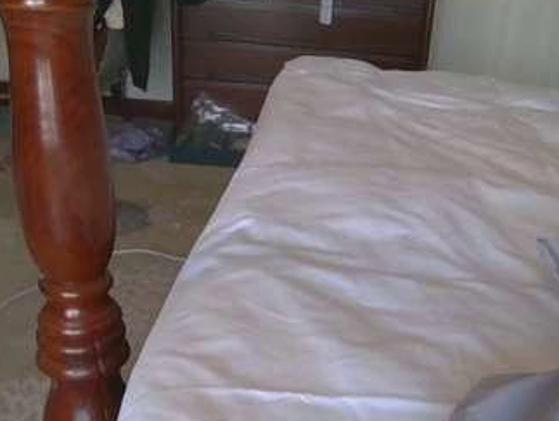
The distance from the camera to point <511, 85> is 165 cm.
As the crow flies, the reddish-brown wooden pole stand located at <68, 212> to point <447, 383> is 44 cm.
The range offset of point <414, 28> beyond point <447, 383> is 269 cm.
Along the camera's viewing axis, the reddish-brown wooden pole stand located at <68, 212> is 72 cm out.
Point <414, 210> and point <210, 85> sit about 264 cm from each other.
By my estimate, point <210, 85> is 329 cm from the camera.
From the lens, point <248, 63> is about 324 cm away.
From where the picture was taken, point <270, 139> is about 105 cm away.
